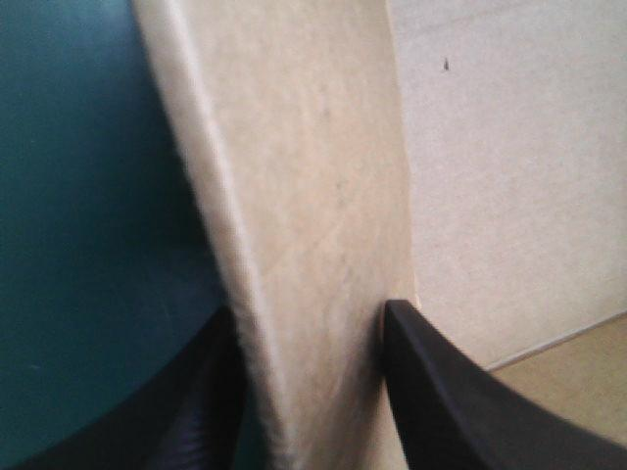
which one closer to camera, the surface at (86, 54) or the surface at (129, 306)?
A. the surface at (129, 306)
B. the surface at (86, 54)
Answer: B.
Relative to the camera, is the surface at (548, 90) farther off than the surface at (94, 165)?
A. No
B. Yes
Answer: B.
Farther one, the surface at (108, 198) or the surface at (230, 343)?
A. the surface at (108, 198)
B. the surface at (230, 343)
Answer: A.
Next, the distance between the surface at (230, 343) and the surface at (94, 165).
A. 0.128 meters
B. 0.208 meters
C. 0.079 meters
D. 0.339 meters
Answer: C.
